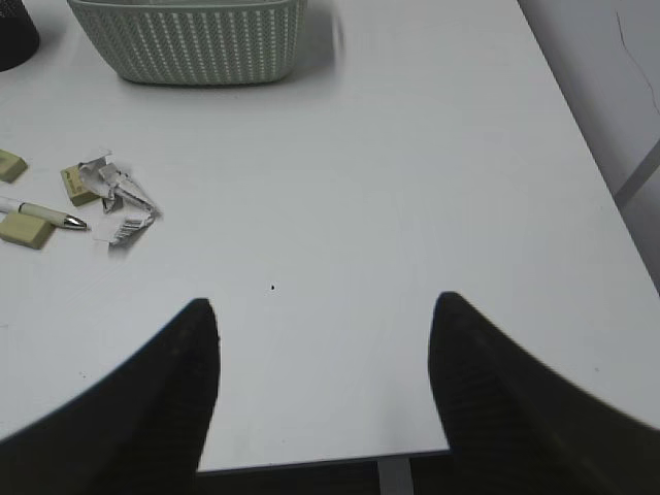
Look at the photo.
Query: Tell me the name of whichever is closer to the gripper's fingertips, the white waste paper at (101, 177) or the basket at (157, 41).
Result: white waste paper
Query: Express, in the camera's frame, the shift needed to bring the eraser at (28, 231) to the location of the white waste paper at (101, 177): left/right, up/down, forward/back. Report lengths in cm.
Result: right by 4.8, up by 4.1, forward by 1.3
